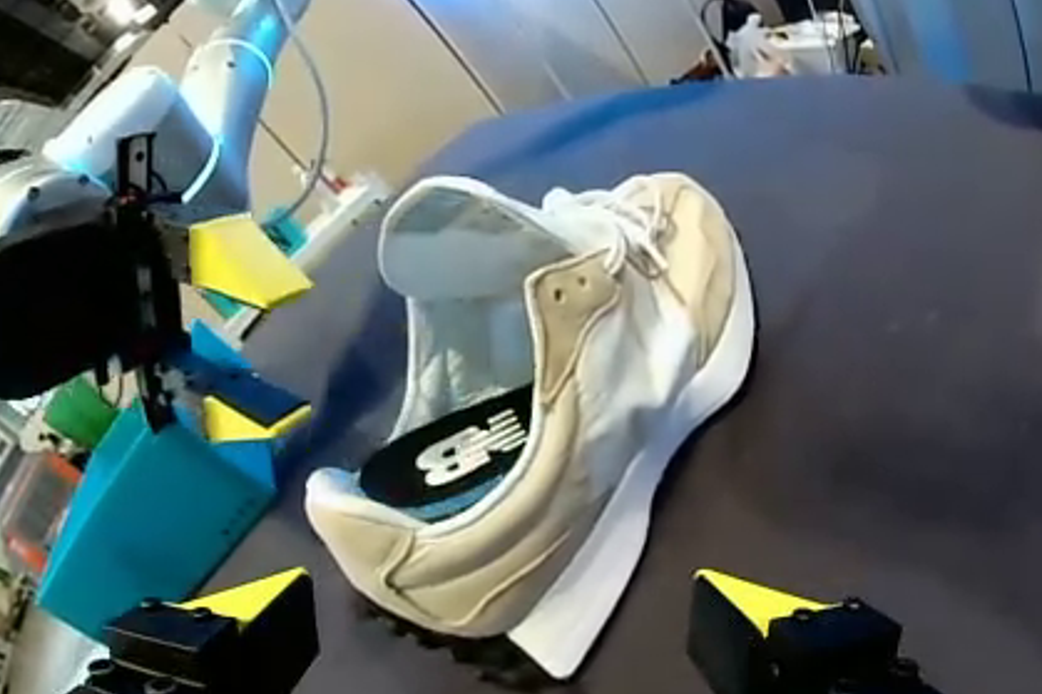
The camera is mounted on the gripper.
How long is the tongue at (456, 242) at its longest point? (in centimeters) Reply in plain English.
End to end, the tongue at (456, 242) spans about 7.6 centimeters.
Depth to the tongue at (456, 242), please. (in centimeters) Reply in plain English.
The tongue at (456, 242) lies at roughly 19.8 centimeters from the camera.
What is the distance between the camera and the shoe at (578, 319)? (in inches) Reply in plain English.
The camera sees the shoe at (578, 319) at a depth of 7.1 inches.
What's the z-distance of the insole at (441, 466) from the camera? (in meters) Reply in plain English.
From the viewpoint of this photo, the insole at (441, 466) is 0.195 meters away.
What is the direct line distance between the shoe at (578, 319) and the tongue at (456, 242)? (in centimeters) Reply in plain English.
The actual distance between the shoe at (578, 319) and the tongue at (456, 242) is close to 5.8 centimeters.
